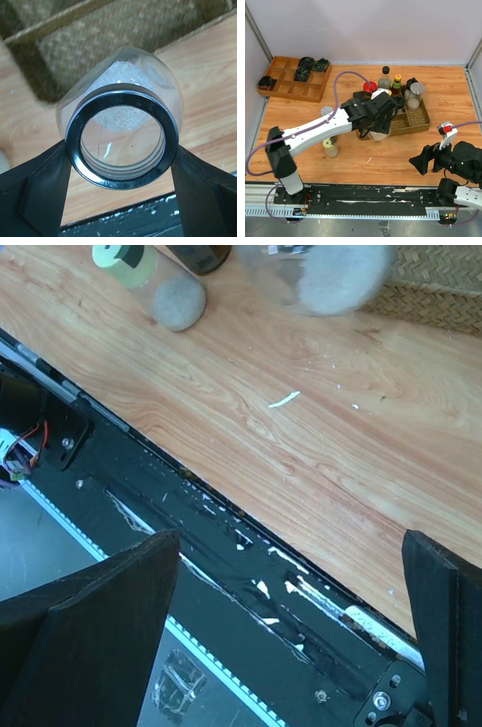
[request] how much further is the spot at (x=75, y=391) than the spot at (x=232, y=570) from the cam
[centimeters]
[reply] Around 16.2cm
[request] Estimate the camera's range to the spot at (x=89, y=697). [centimeters]
[reply] Around 9.6cm
[request] does the spot at (x=459, y=293) sit further than 13cm away from the lens
Reply YES or NO.
[reply] YES
[request] Checking: how far is the spot at (x=129, y=388) from my camera right now in centimeters?
[reply] Around 52.0cm
[request] Estimate how far the spot at (x=297, y=618) lies from the spot at (x=75, y=391) in the physical scene. [centimeters]
[reply] Around 39.9cm
[request] Which is at a greater distance from the camera, the spot at (x=297, y=618) or the spot at (x=47, y=561)?
[reply] The spot at (x=47, y=561)
